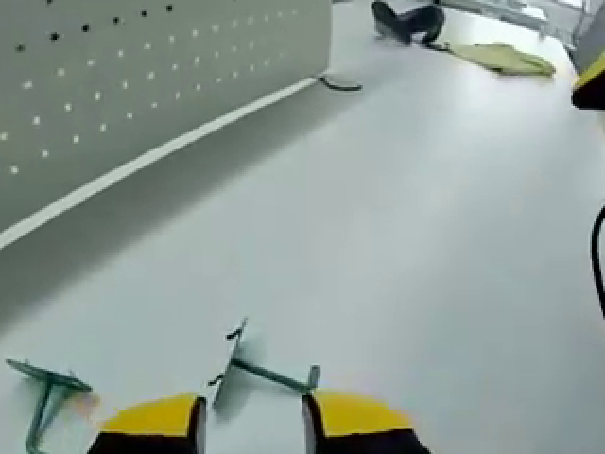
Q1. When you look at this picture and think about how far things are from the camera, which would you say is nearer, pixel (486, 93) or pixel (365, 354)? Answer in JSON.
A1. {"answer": "pixel (365, 354)"}

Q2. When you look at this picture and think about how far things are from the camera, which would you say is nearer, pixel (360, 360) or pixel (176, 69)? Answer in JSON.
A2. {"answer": "pixel (360, 360)"}

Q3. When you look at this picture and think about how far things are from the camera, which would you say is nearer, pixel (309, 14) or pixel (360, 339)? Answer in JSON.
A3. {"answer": "pixel (360, 339)"}

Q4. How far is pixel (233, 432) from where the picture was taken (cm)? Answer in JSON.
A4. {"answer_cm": 15.2}

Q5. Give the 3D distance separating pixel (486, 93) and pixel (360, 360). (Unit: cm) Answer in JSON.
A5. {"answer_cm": 50.8}

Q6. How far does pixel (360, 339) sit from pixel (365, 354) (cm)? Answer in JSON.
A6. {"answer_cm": 1.0}

